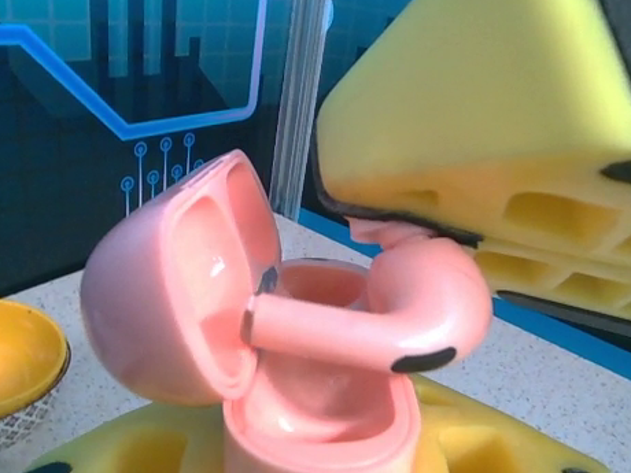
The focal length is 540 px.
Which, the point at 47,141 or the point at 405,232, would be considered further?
the point at 47,141

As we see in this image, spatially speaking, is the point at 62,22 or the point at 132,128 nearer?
the point at 62,22

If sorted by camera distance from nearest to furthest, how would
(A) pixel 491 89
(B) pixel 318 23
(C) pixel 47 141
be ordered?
(A) pixel 491 89 → (C) pixel 47 141 → (B) pixel 318 23

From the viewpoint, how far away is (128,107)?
576 millimetres

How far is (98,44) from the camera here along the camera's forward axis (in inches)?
20.49

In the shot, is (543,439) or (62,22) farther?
(62,22)

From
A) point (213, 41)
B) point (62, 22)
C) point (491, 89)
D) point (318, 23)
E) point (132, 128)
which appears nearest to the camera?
point (491, 89)

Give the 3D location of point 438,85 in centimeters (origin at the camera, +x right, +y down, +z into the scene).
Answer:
(1.3, -1.6, 5.7)

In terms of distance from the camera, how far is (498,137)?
50mm

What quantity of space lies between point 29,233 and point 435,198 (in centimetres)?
56.7

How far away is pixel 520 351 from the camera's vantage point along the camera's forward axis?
58.0cm

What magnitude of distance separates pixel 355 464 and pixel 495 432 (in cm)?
2.6

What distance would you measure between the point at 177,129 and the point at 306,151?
22.8 cm

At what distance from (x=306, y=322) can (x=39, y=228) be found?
56.7cm

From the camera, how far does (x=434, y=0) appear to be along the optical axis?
0.06 metres

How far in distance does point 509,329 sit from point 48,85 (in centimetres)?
54.9

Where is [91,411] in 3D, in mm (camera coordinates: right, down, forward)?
(-177, 138, 423)

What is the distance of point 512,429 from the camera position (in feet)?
0.23

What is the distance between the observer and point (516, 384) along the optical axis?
1.740ft

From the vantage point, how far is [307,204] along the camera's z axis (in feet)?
2.78

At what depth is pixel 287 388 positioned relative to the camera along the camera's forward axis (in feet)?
0.20

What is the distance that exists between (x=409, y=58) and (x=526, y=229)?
0.93 inches

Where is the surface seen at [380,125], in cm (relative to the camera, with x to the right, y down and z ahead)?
(0.8, -1.3, 6.2)
